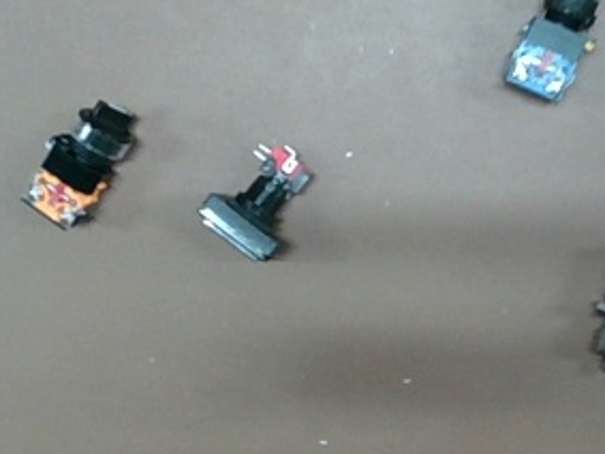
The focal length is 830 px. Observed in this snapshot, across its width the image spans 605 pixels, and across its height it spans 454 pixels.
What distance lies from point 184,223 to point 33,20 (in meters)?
0.152

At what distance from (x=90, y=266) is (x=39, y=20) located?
0.152m

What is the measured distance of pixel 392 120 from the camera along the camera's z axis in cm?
48.9

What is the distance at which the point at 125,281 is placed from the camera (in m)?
0.527

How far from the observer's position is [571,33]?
44.4 centimetres

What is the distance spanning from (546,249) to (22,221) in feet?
1.061

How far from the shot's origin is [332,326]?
51.2 cm

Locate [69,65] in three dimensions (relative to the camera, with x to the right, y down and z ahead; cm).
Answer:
(-14.0, -9.8, 51.3)

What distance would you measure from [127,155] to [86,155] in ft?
0.099

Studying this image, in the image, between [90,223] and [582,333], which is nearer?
[582,333]

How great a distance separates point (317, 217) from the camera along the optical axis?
504mm

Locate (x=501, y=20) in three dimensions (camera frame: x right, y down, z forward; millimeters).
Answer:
(116, -120, 472)

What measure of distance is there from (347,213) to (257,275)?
0.068 metres

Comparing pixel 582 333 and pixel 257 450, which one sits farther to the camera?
pixel 257 450

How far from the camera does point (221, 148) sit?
0.507m

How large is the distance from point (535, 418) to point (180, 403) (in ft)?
0.733

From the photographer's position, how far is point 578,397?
49.6cm

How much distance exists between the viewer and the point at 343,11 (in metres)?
0.485

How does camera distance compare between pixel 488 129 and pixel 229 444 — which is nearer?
pixel 488 129

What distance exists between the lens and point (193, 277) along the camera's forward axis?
520mm

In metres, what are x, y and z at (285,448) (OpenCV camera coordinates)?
(-0.010, 0.141, 0.528)
